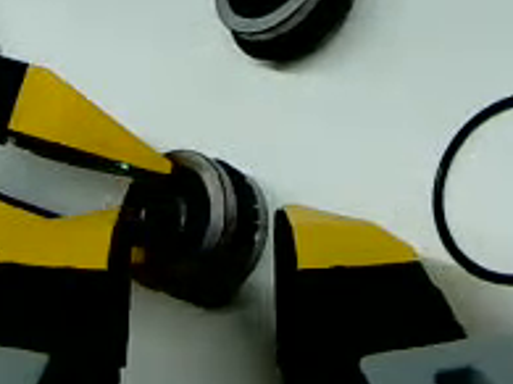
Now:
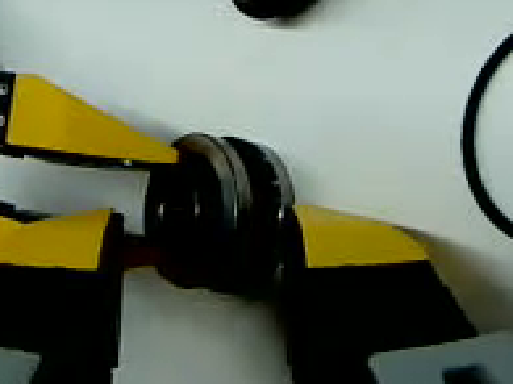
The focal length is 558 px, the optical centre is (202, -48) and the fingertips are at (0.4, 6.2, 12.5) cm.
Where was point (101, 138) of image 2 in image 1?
[102, 139]
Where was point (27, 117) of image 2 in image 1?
[32, 106]
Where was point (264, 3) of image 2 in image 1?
[268, 46]
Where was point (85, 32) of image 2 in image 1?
[57, 38]
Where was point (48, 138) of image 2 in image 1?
[51, 130]
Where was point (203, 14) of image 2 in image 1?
[203, 45]
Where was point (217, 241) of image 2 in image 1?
[198, 251]
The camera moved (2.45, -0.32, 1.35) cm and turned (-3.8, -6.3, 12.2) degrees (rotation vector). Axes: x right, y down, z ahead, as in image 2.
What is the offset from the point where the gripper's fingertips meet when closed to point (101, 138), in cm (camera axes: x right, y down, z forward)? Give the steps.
In image 1: (102, 139)
Lens distortion: large, but it mostly cancels out here
Corrected for the turn = (102, 139) rotated by (3.8, 6.3, -12.2) degrees = (202, 107)
Parallax in x = 202 - 101 = 101 px
Pixels from centre = 202 - 202 = 0 px
Depth = (focal length · move right - pixels from centre · move ahead) / parallax = (558 · 2.45 - 0 · 1.35) / 101 = (1367.1 - 0) / 101 = 1367.1 / 101 = 13.5 cm
Right of the camera ≈ -2.6 cm
Down from the camera ≈ 4.8 cm
From the fingertips = (right, down, depth) - fingertips = (-2.6, 4.8, 13.5) - (0.4, 6.2, 12.5) = (-3.0, -1.4, 1.0) cm
Between the fingers? maybe
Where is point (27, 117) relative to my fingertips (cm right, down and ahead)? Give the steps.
In image 1: (32, 106)
Lens distortion: large, but it mostly cancels out here
Corrected for the turn = (32, 106) rotated by (3.8, 6.3, -12.2) degrees = (130, 89)
Parallax in x = 130 - 27 = 103 px
Pixels from centre = 130 - 202 = -72 px
Depth = (focal length · move right - pixels from centre · move ahead) / parallax = (558 · 2.45 - (-72) · 1.35) / 103 = (1367.1 - (-97.2)) / 103 = 1464.3 / 103 = 14.2 cm
Right of the camera ≈ -4.8 cm
Down from the camera ≈ 4.5 cm
From the fingertips = (right, down, depth) - fingertips = (-4.8, 4.5, 14.2) - (0.4, 6.2, 12.5) = (-5.2, -1.7, 1.7) cm
Between the fingers? no
